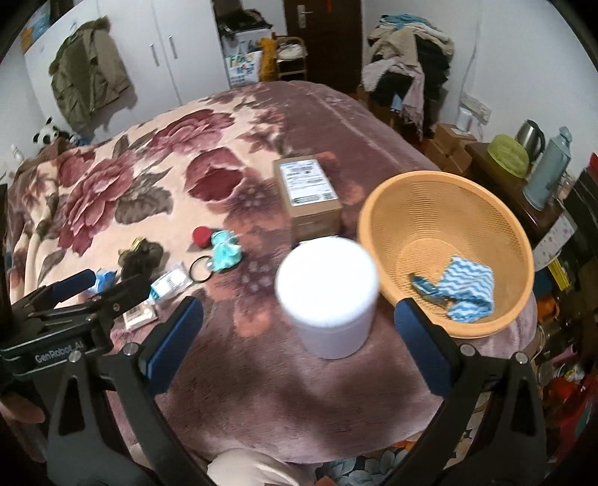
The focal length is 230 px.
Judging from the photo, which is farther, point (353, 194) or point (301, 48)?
point (301, 48)

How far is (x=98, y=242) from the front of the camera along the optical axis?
493 millimetres

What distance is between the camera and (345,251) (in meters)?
0.220

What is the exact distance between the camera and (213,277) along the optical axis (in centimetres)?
37.1

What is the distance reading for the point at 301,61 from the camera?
137.8 cm

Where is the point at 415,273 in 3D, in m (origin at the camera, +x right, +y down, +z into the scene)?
(0.192, 0.056, 0.330)

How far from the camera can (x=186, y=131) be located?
762mm

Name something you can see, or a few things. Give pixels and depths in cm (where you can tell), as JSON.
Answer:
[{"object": "orange mesh basket", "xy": [444, 194]}, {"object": "blue-and-white zigzag cloth", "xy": [467, 288], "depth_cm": 25.4}, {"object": "white cylindrical tub", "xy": [327, 295], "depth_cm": 19.2}, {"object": "dark net pouch", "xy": [139, 257]}, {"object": "teal crumpled cloth", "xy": [224, 250], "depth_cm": 36.8}]

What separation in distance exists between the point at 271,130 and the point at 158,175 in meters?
0.374

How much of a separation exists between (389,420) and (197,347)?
0.296 m

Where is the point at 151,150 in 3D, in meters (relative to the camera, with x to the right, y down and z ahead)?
(-0.557, -0.339, 0.720)

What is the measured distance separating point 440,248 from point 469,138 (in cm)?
130.5

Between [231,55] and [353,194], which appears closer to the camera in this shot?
[353,194]

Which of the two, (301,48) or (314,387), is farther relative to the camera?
(301,48)

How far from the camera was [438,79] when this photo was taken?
100.7 cm

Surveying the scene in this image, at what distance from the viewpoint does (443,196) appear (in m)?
0.338

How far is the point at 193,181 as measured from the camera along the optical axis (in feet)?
1.762

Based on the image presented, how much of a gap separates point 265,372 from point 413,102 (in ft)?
5.178
